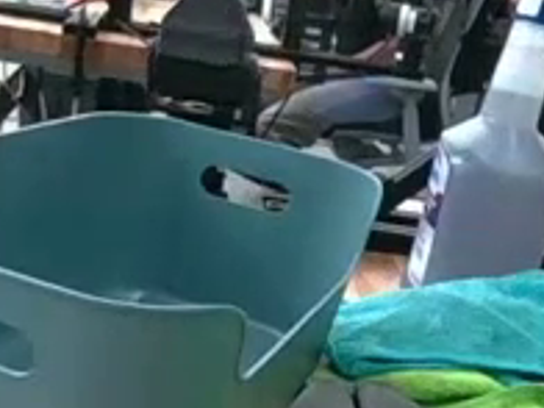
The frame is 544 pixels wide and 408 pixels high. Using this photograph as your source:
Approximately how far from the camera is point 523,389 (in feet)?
1.617

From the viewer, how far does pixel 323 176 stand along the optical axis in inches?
22.51

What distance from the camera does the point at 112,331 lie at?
321mm

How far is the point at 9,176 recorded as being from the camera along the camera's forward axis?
50.9 centimetres

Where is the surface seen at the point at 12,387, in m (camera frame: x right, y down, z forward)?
(-0.101, 0.072, 0.347)

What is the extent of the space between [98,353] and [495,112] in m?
0.404

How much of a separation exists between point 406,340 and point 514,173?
0.524 feet

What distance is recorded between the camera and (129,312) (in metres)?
0.317

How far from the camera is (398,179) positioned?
30.59 inches

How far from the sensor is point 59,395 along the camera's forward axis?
33.9 cm

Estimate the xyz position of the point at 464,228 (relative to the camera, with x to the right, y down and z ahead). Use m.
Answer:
(0.137, 0.019, 0.640)

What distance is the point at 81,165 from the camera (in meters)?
0.578

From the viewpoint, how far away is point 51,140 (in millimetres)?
543

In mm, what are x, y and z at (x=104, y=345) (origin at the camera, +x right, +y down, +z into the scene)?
(-61, 52, 324)

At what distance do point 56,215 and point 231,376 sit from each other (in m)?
0.243
